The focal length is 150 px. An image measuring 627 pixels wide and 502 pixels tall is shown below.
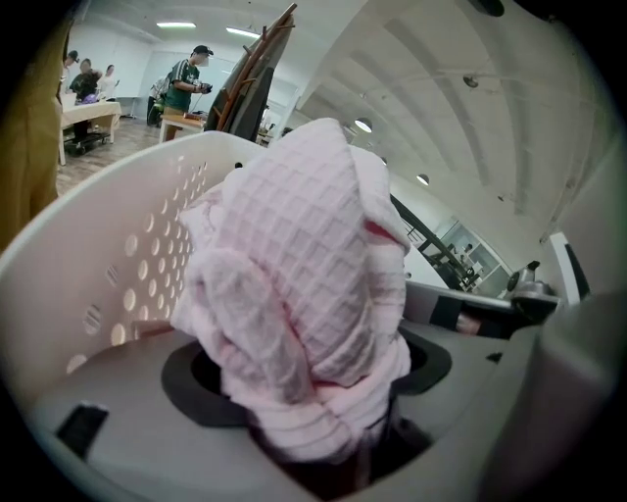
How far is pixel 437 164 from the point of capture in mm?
4087

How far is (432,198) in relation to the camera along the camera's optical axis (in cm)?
461.1

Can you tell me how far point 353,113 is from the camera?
13.876 ft

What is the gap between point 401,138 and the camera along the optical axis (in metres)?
4.255

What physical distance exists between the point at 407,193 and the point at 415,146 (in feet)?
6.170

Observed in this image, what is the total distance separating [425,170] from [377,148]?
7.353 ft

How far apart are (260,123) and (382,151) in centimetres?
670.2

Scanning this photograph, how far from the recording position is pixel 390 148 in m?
5.063

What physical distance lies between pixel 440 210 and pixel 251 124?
6.424m

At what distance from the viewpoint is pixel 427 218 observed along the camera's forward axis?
482.9 centimetres

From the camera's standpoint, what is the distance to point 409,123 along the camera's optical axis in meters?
3.292

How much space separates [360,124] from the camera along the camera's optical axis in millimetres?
2974

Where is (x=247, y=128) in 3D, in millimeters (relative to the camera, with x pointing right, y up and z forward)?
(-384, 686, 670)

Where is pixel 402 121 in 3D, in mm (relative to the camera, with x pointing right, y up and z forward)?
(2809, 4039, 3399)

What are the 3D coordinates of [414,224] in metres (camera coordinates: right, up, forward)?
(0.849, 0.199, 1.091)

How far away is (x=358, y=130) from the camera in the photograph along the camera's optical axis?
5.008 m
